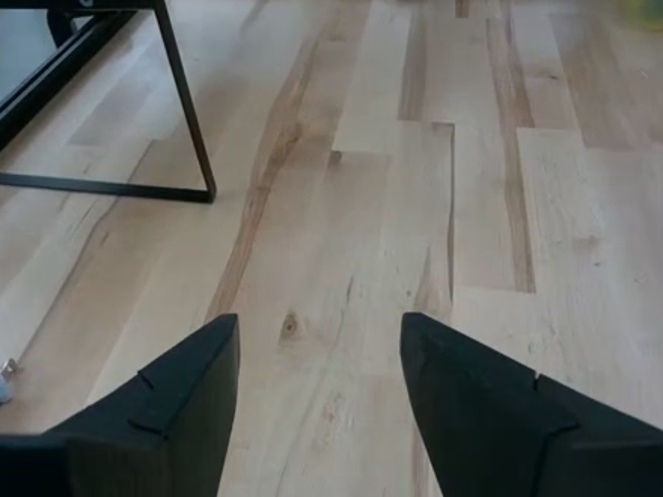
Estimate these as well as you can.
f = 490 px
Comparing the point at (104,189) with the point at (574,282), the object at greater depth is the point at (104,189).
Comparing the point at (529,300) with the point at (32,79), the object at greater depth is the point at (32,79).
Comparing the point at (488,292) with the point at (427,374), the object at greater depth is the point at (488,292).
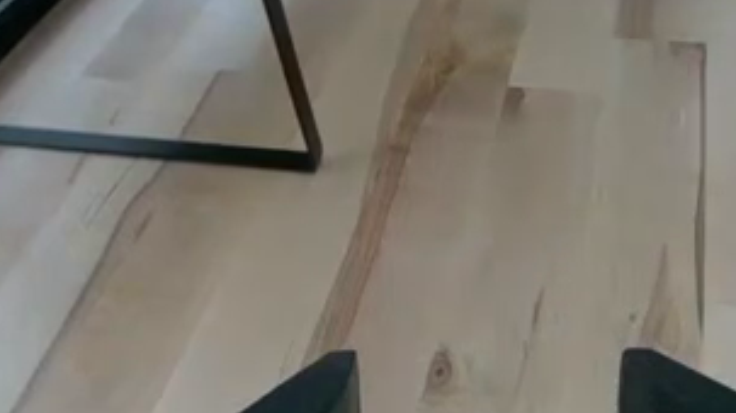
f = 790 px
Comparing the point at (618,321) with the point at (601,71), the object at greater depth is the point at (601,71).
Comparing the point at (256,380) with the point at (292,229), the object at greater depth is the point at (292,229).
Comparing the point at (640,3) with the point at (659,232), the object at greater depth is the point at (640,3).
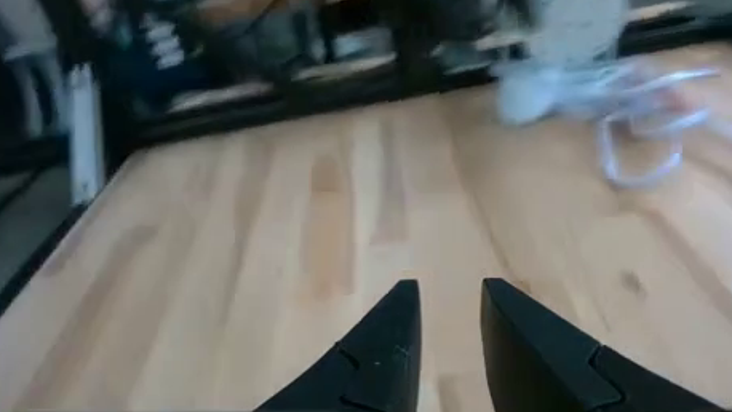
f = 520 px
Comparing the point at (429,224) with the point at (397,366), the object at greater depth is the point at (429,224).
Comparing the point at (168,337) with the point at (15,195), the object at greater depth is the point at (15,195).
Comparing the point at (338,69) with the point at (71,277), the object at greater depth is the point at (338,69).
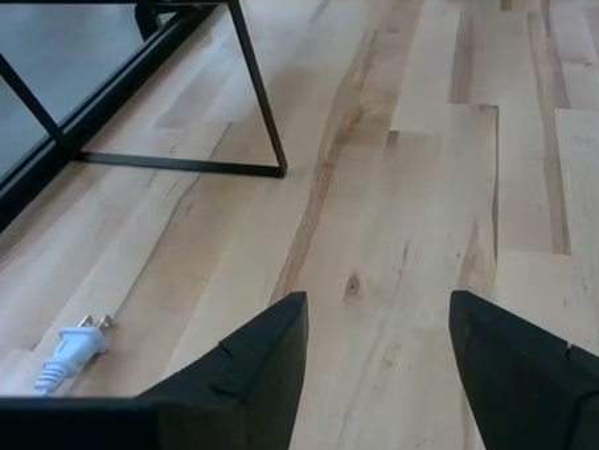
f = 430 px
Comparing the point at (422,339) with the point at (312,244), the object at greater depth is the point at (312,244).
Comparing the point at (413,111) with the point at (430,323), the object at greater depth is the point at (413,111).
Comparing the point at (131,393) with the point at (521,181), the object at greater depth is the point at (521,181).
